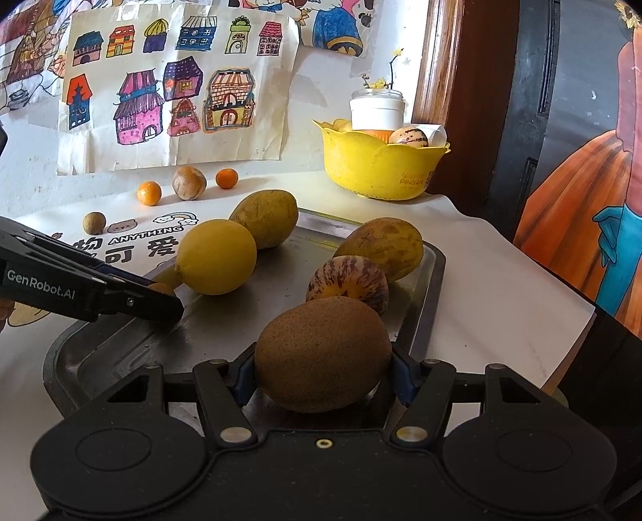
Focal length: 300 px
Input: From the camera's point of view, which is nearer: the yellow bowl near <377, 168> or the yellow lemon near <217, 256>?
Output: The yellow lemon
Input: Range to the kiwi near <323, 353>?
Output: 10 centimetres
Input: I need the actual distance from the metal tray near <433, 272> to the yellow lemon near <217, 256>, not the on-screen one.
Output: 17 centimetres
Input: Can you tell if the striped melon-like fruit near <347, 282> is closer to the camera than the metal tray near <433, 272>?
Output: Yes
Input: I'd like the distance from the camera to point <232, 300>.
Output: 22 centimetres
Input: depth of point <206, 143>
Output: 41 centimetres
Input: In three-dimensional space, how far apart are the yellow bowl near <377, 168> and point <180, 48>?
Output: 34 centimetres
